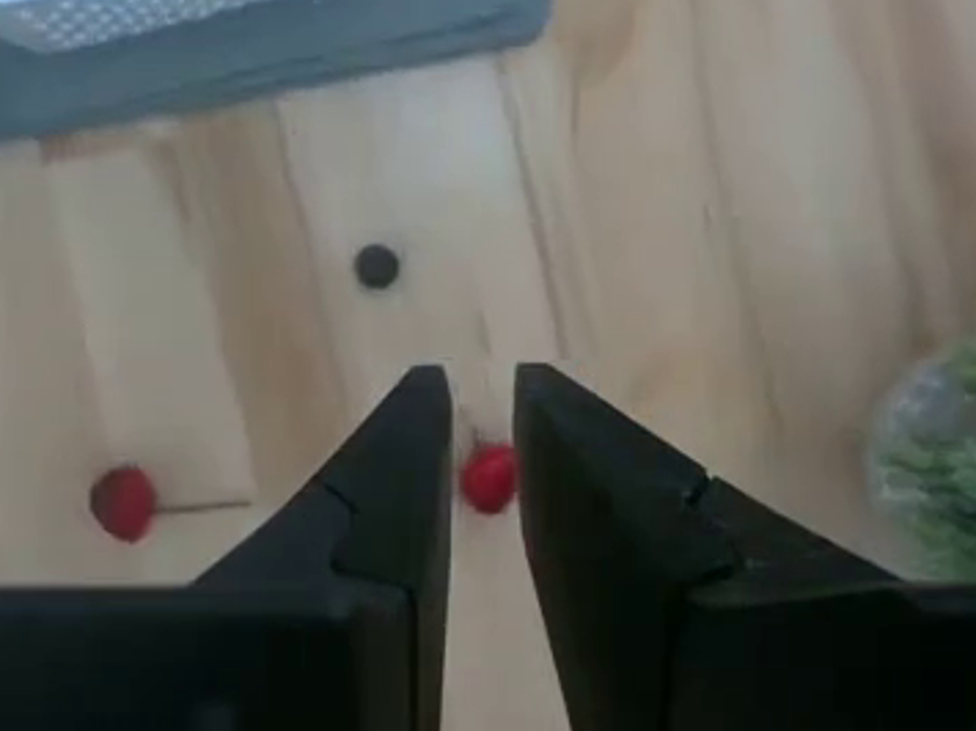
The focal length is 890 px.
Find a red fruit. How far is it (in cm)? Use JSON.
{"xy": [122, 498], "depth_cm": 27.8}
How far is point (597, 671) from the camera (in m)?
0.077
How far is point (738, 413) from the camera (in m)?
0.318
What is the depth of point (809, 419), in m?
0.321
